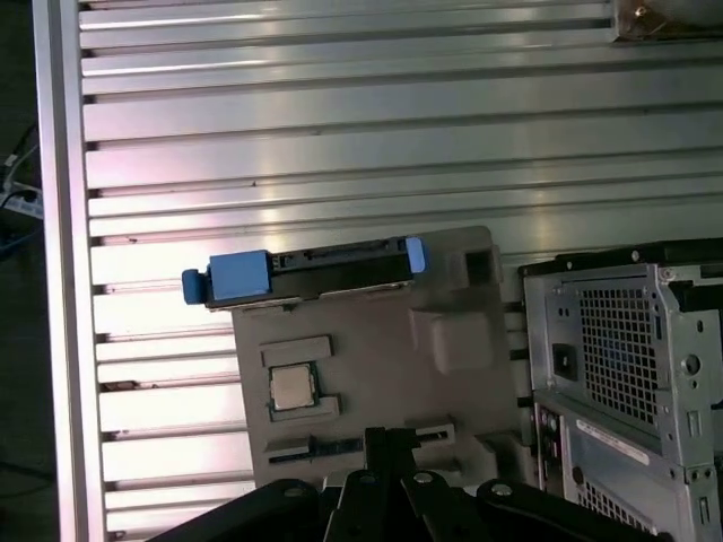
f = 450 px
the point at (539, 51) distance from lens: 0.381 m.
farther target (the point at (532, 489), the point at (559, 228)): The point at (559, 228).
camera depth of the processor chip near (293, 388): 0.348 m.
